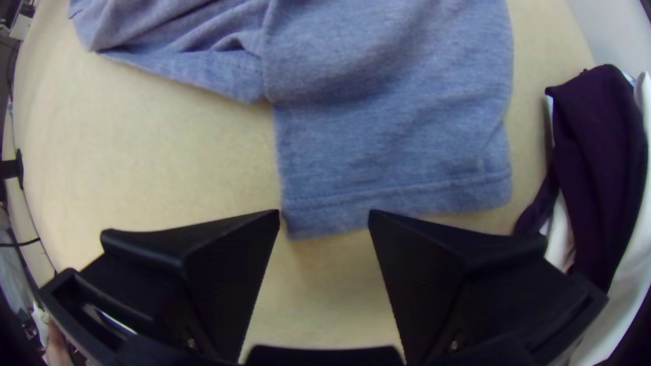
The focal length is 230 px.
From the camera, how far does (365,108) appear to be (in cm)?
10.6

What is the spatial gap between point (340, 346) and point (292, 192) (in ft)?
0.41

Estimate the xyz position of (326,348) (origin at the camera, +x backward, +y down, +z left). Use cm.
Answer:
(-12.7, 14.1, 0.0)

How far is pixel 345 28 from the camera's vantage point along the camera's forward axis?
0.309ft

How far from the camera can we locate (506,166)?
0.337ft

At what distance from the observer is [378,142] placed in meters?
0.11

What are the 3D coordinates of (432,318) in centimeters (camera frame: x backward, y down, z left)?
(-4.7, 4.5, -2.9)

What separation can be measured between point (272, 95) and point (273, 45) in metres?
0.02

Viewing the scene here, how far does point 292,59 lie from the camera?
0.308ft

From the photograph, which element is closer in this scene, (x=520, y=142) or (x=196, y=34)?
(x=196, y=34)

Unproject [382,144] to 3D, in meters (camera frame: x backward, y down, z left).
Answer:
(-0.106, -0.005, -0.026)

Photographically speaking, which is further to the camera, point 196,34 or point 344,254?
point 344,254

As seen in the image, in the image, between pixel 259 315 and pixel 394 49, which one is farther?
pixel 259 315

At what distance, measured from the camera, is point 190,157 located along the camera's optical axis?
0.11 meters

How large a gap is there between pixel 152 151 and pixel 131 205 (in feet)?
0.14

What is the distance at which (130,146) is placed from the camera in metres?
0.11

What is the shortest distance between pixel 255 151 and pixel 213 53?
5.3 cm

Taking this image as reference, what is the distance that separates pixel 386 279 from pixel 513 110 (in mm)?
138

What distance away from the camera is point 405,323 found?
6.4 centimetres

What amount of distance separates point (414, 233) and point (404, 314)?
33 mm

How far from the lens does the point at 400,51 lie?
0.324 feet
